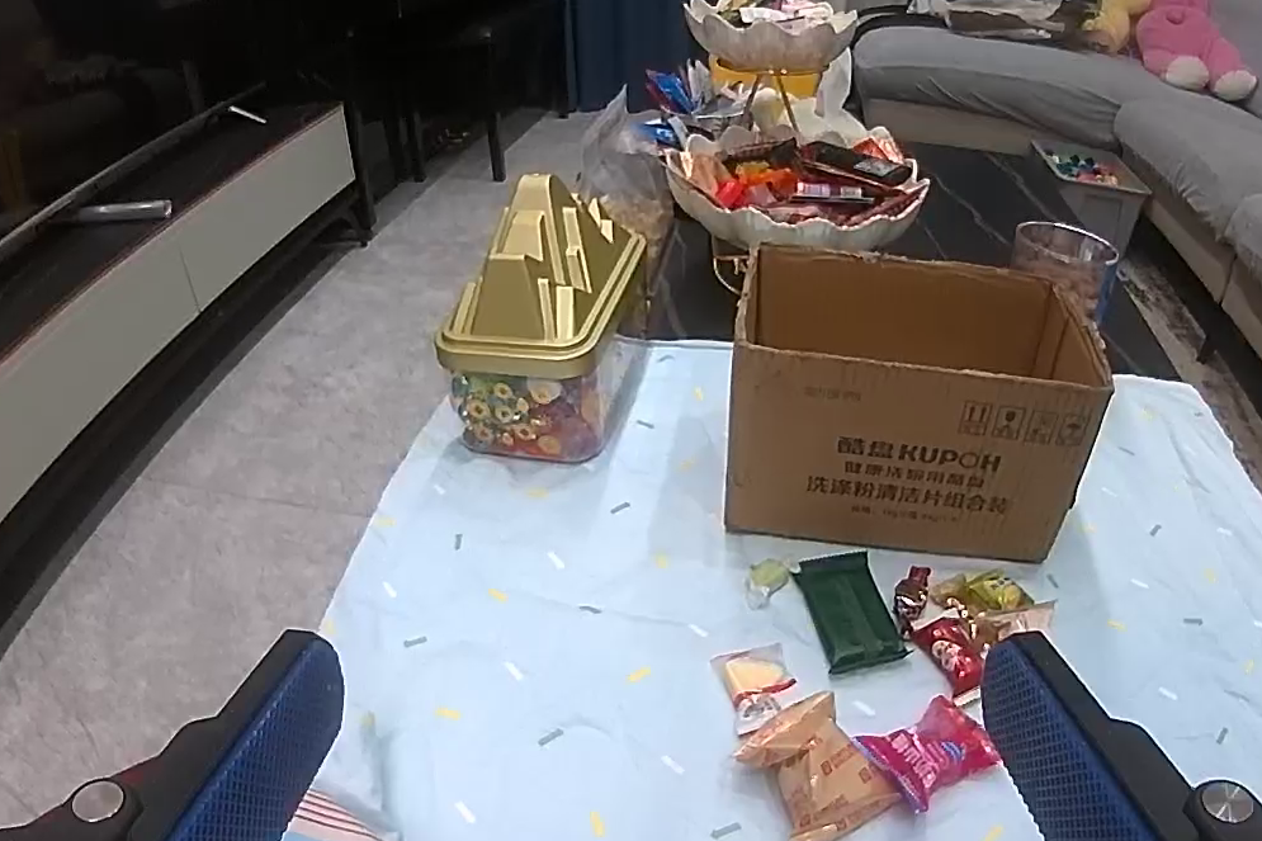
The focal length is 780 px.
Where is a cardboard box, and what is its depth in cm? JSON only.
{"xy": [907, 404], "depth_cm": 43.3}
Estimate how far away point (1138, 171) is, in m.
1.677
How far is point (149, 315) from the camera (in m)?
1.148
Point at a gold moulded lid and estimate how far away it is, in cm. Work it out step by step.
Pixel: (540, 306)
Edges: (483, 263), (609, 329)
Apparent size = sqrt((609 - 483)^2 + (329 - 263)^2) = 142 px
Physical size: about 10.3 cm
Distance from the camera = focal length * physical size / apparent size = 780 * 10.3 / 142 = 56.6 cm
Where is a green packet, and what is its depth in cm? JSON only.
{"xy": [850, 615], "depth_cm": 45.7}
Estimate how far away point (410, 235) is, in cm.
193.9
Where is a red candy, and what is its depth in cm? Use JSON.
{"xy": [949, 747], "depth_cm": 36.2}
